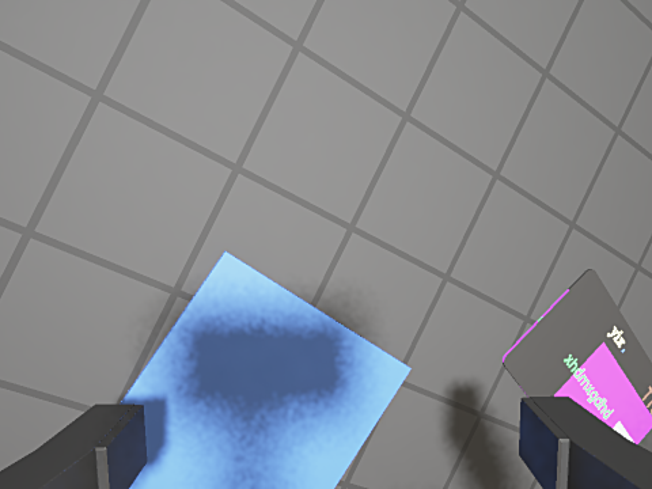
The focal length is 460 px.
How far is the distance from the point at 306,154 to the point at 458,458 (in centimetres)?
12.9

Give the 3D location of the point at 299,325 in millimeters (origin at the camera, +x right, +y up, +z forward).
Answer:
(-8, -26, 148)

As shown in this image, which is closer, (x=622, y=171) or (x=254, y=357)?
(x=254, y=357)

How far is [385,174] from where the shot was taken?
0.497 ft

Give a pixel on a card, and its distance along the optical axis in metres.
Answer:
(591, 360), 0.188 metres

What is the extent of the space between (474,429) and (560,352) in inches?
1.84

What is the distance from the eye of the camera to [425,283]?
0.162 metres

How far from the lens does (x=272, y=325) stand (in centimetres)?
14.5

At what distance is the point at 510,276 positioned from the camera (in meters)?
0.172

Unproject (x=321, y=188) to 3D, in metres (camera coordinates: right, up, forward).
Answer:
(-0.001, 0.018, 0.146)

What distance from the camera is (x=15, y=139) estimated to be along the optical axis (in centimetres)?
12.1

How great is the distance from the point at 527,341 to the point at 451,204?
6.5cm

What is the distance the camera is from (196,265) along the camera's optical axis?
13.8 centimetres

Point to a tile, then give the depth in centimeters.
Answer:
(258,390), 14.7 centimeters

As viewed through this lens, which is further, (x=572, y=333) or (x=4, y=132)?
(x=572, y=333)

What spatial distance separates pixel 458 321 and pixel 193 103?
0.380 ft

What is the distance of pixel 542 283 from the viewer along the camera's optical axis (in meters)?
0.177

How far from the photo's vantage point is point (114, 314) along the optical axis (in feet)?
0.438

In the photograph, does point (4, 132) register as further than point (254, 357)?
No
